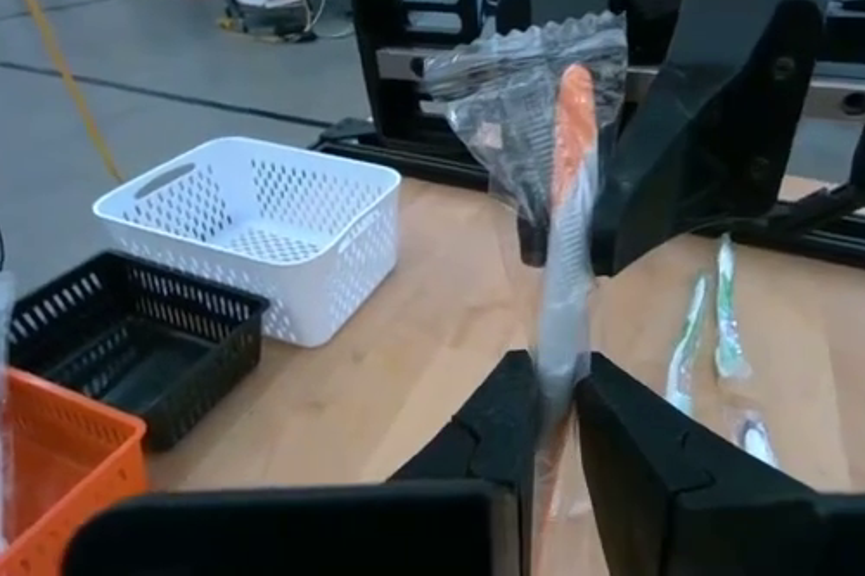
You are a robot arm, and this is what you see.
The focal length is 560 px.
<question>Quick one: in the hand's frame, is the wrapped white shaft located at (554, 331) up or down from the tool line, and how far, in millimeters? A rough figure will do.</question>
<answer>Up: 14 mm</answer>
